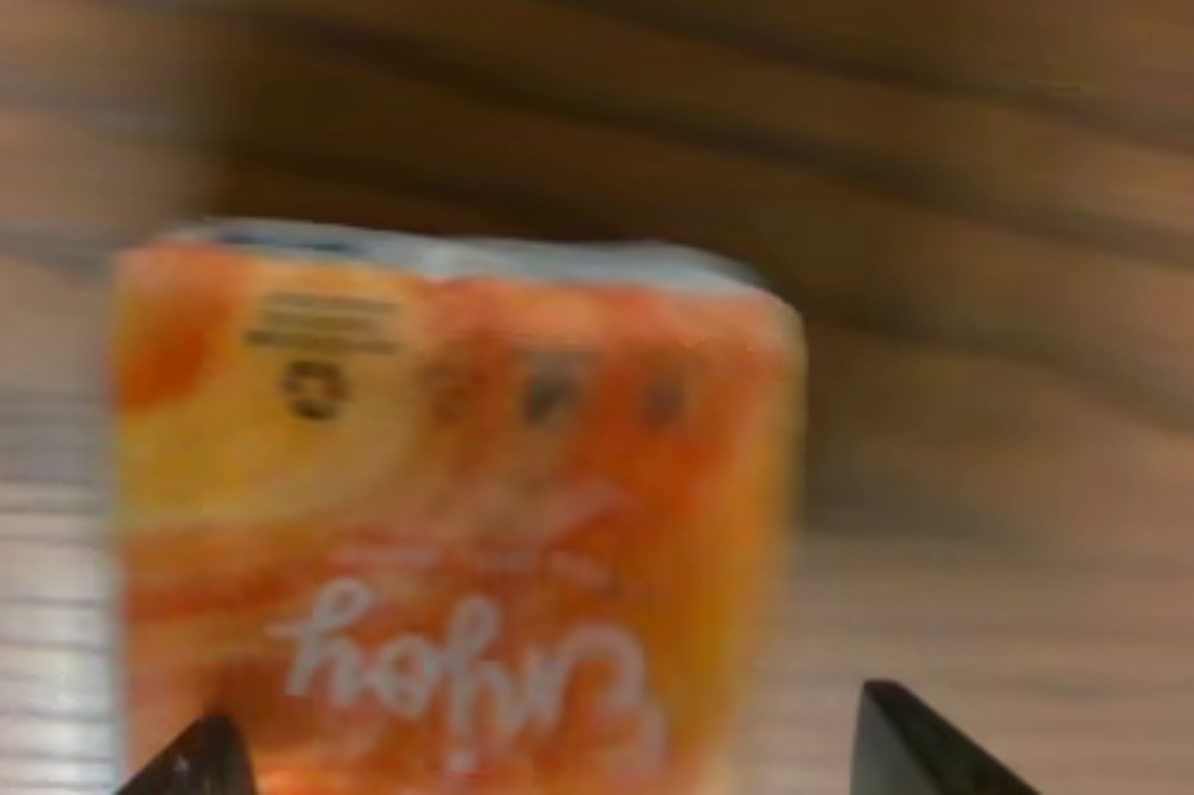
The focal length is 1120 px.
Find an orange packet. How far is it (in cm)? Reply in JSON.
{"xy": [449, 607], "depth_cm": 9.7}
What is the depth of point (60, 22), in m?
0.105
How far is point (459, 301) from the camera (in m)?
0.096
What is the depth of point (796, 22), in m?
0.109
